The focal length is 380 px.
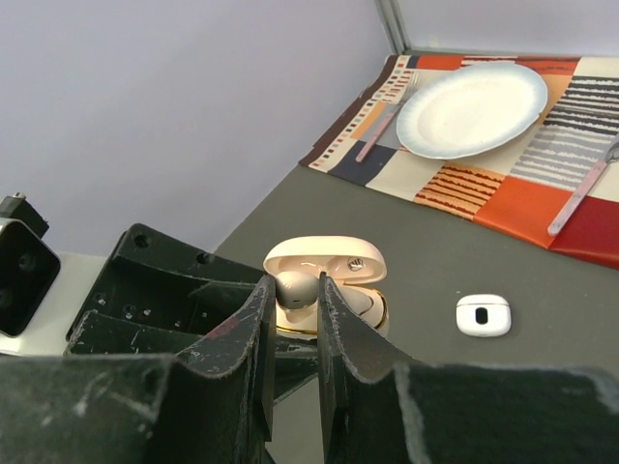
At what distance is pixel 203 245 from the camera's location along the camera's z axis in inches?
28.58

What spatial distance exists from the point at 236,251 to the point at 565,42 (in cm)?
63.6

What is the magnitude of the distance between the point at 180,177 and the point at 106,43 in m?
0.22

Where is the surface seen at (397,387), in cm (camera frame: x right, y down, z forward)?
(0.8, 1.4, 3.6)

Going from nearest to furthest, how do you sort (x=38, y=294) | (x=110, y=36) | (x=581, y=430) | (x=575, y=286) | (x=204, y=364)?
(x=581, y=430) → (x=204, y=364) → (x=38, y=294) → (x=575, y=286) → (x=110, y=36)

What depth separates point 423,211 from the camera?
1.756 ft

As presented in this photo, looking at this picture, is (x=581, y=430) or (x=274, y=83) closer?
(x=581, y=430)

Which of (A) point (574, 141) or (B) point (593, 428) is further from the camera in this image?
(A) point (574, 141)

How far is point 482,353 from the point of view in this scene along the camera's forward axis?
1.293 feet

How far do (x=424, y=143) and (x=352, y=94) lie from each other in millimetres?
295

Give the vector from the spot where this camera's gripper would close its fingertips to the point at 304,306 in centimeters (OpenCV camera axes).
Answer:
(0.2, 0.8, 0.0)

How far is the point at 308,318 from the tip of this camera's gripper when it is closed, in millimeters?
15

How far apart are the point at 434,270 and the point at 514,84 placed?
1.021 ft

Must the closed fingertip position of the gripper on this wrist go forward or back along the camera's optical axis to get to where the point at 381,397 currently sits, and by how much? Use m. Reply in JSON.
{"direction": "back", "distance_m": 0.107}

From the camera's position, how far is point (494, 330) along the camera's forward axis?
0.38 m

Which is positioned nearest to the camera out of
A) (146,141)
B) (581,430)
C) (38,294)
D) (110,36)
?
(581,430)

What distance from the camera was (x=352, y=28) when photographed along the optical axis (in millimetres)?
747

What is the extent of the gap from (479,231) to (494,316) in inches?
5.04

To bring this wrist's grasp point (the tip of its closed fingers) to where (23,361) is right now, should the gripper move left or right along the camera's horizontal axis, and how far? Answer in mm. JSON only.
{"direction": "left", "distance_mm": 22}

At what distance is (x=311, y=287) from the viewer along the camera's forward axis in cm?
14.6

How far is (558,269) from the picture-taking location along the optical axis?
0.41m

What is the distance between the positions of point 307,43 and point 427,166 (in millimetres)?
335

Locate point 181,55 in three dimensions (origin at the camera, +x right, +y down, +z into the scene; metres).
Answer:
(-0.198, -0.277, 0.581)

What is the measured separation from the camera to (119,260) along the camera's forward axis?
0.19 meters

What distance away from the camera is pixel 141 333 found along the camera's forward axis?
17.0cm

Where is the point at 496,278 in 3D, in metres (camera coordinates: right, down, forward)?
(0.215, 0.050, 0.432)

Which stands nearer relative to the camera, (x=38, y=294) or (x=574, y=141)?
(x=38, y=294)
